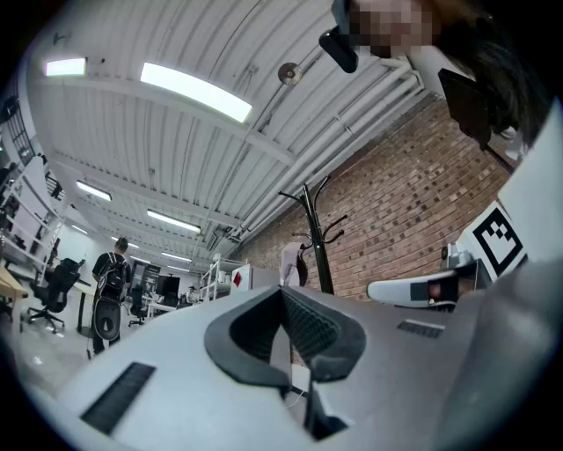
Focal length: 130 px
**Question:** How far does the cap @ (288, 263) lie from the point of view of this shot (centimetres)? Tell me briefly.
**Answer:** Along the camera's viewing axis, the cap @ (288, 263) is 53.5cm out.

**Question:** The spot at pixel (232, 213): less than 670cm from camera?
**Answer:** Yes.

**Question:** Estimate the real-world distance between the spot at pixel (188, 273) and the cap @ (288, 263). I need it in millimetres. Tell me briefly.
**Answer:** The Euclidean distance from the spot at pixel (188, 273) to the cap @ (288, 263) measures 5131mm.

